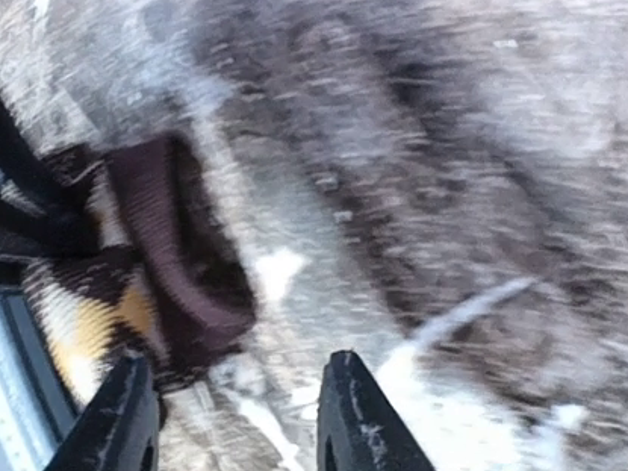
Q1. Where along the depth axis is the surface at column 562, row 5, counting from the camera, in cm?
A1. 9.6 cm

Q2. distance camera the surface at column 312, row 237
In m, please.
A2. 0.135 m

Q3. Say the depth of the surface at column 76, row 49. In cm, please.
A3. 19.2 cm

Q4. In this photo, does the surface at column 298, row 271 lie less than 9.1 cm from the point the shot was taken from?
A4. No

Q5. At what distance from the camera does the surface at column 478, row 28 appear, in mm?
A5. 107 mm

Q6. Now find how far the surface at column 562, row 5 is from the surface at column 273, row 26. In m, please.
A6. 0.078 m

